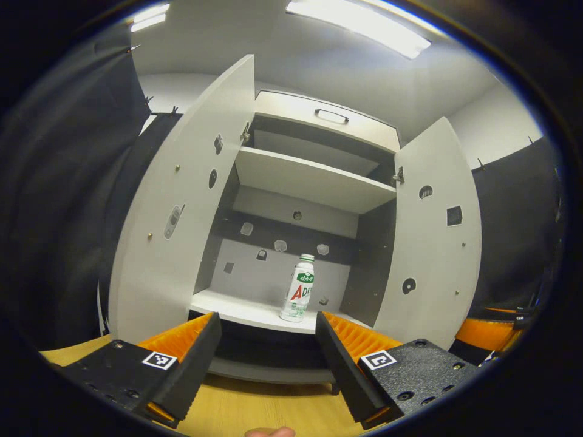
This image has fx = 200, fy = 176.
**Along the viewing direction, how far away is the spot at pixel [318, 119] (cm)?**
I'd estimate 52.4 cm.

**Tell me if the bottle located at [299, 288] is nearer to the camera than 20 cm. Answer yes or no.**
No

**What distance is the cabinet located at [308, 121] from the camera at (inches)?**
Approximately 20.2 in.

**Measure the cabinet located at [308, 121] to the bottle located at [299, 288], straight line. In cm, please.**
My estimate is 52.4 cm.

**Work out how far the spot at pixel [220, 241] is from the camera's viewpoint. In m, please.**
About 0.598 m from the camera.

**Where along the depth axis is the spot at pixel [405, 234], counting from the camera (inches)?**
I'd say 16.9 in.

